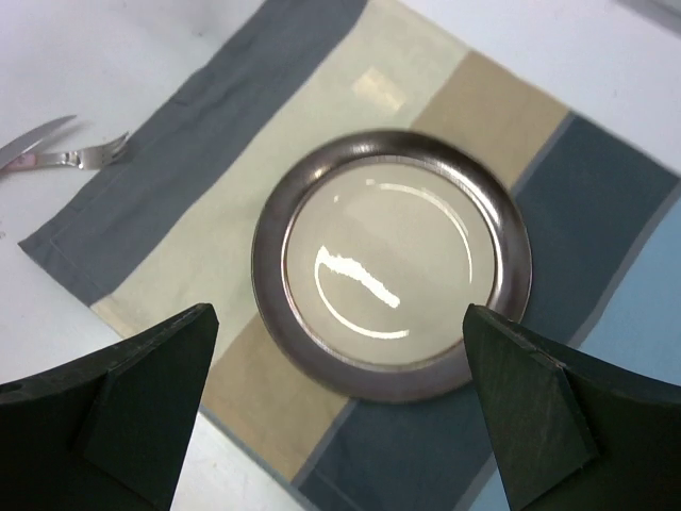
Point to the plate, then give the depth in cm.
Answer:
(393, 261), 35.1 cm

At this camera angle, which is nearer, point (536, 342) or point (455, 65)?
point (536, 342)

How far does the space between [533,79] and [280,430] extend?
1.281 ft

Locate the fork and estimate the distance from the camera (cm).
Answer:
(90,154), 40.1 cm

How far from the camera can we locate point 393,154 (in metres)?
0.363

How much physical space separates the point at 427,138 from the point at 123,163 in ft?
0.927

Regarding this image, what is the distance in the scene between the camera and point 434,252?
1.150ft

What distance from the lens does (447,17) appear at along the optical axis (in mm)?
420

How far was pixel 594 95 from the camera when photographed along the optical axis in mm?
392

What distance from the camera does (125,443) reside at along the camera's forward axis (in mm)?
88

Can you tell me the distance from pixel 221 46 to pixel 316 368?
1.091 ft

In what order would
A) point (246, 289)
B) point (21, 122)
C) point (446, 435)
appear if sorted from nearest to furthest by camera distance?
point (446, 435) → point (246, 289) → point (21, 122)

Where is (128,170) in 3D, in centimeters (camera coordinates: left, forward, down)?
(19.7, 39.3, -7.9)

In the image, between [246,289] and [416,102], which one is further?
[416,102]

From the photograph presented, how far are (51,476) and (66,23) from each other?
52.7 cm

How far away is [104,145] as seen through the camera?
402mm

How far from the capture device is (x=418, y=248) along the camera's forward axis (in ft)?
1.156

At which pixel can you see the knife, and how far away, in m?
(32,139), 0.407 m

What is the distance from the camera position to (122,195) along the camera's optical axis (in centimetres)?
38.7

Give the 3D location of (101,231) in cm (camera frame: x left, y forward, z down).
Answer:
(21.4, 37.9, -2.0)
